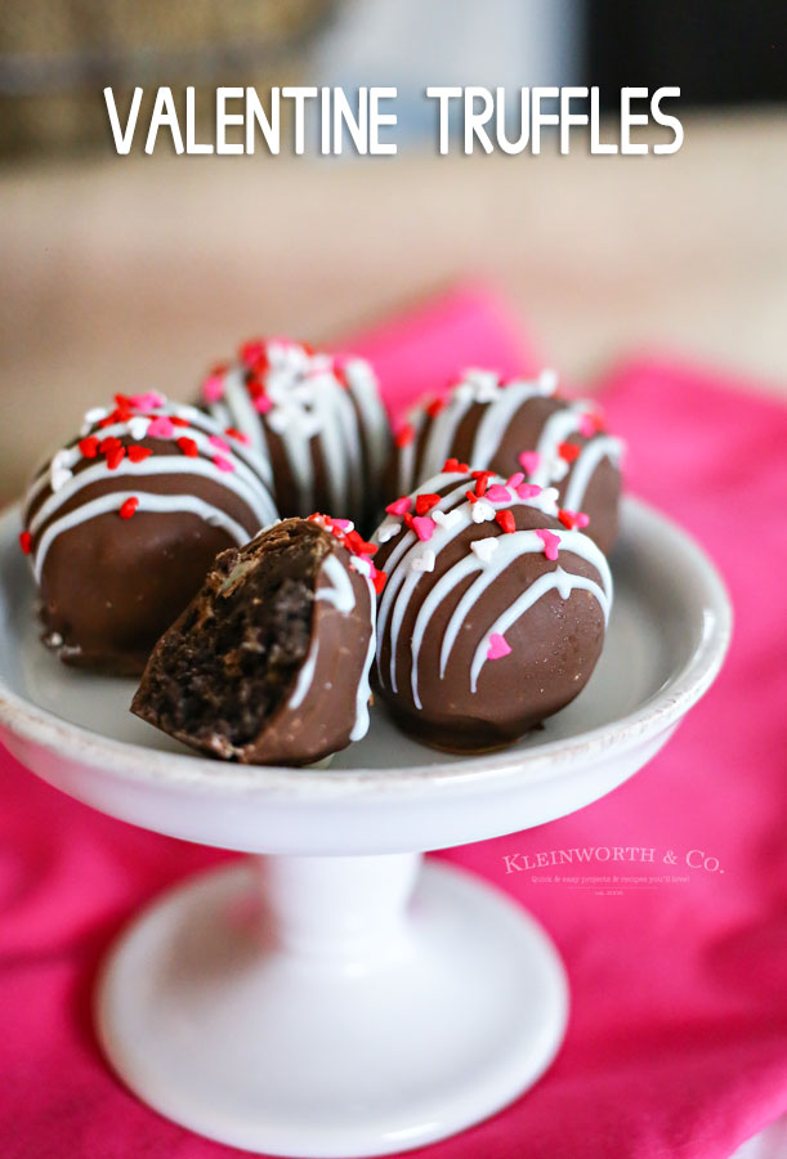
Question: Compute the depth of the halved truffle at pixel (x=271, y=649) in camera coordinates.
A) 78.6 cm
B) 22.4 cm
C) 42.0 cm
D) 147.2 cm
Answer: B

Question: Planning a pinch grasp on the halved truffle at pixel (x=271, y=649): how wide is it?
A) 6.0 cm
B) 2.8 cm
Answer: B

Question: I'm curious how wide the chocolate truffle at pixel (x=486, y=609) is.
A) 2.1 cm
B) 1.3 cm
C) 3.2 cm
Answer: C

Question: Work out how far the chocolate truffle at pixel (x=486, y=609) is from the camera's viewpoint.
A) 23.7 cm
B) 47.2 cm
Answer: A

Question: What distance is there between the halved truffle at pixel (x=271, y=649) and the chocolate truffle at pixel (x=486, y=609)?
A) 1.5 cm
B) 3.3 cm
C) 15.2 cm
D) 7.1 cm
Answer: B

